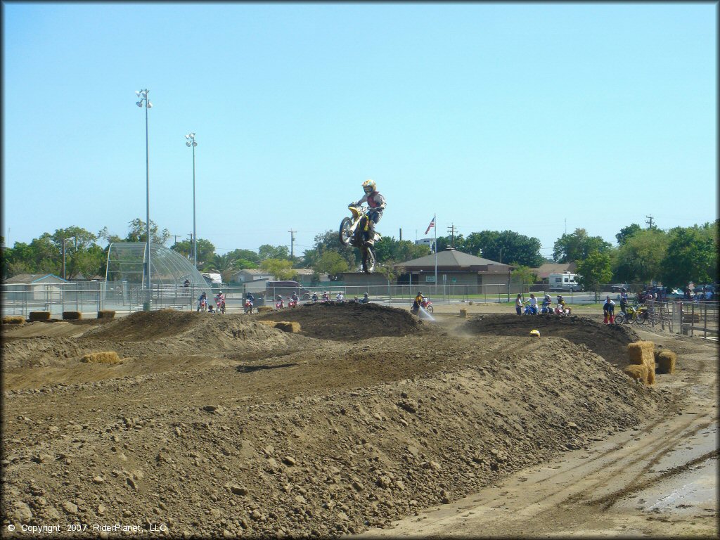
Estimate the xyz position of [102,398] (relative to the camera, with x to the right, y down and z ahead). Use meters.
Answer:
(-5.36, 2.67, 14.00)

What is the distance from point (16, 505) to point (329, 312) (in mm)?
29249

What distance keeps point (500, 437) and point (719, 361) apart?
616 inches

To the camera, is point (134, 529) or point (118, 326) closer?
point (134, 529)

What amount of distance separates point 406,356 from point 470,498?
836 centimetres

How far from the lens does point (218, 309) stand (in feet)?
162

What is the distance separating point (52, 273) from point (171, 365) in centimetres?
6576

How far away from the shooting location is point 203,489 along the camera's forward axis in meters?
8.54

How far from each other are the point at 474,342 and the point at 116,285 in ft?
121

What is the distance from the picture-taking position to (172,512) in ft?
26.3

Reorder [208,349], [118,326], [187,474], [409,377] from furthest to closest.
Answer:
1. [118,326]
2. [208,349]
3. [409,377]
4. [187,474]

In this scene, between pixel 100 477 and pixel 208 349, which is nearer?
pixel 100 477

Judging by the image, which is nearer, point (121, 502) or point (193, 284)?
point (121, 502)

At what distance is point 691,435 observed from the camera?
13.8 metres

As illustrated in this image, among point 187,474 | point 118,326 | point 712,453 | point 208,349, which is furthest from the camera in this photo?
point 118,326

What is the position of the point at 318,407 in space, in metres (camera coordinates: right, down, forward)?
(-0.71, 2.35, 11.48)

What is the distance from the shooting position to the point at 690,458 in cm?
1186

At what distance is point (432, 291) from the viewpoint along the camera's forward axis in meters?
74.1

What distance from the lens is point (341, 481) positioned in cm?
959

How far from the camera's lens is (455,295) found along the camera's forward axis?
6725cm

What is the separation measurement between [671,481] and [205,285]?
156 ft

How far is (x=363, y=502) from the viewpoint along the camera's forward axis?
366 inches

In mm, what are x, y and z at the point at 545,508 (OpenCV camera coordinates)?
(2592, 3327, 9375)
